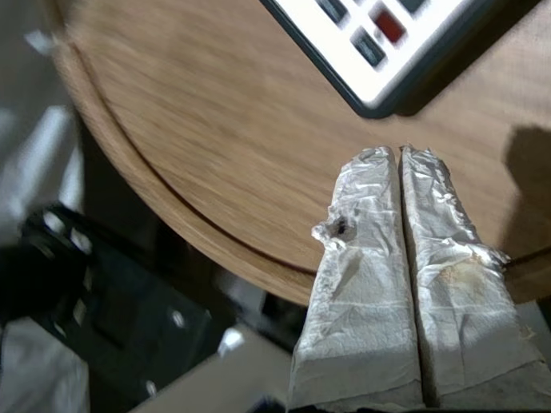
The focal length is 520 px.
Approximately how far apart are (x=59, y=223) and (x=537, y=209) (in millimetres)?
569

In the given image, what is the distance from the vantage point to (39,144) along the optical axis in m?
0.758

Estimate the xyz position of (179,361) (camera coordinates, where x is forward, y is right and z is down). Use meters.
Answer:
(0.552, -0.096, 0.159)

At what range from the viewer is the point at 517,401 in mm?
68

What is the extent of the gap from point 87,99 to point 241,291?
283mm

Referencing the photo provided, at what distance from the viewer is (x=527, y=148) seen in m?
0.188

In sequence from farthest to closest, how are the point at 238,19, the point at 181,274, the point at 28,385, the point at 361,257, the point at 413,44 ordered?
the point at 28,385 → the point at 181,274 → the point at 238,19 → the point at 413,44 → the point at 361,257

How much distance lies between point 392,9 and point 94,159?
722 millimetres

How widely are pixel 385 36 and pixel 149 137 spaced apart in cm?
18.4

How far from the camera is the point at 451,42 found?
0.166 metres

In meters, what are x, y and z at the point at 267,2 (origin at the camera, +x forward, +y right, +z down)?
(0.208, -0.003, -0.082)

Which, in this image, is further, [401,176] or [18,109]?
[18,109]

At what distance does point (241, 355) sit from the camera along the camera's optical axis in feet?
1.585

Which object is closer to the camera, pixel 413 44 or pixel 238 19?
pixel 413 44

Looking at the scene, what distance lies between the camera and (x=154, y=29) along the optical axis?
0.959ft

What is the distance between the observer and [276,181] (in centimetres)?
27.4

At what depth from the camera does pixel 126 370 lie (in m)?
0.589

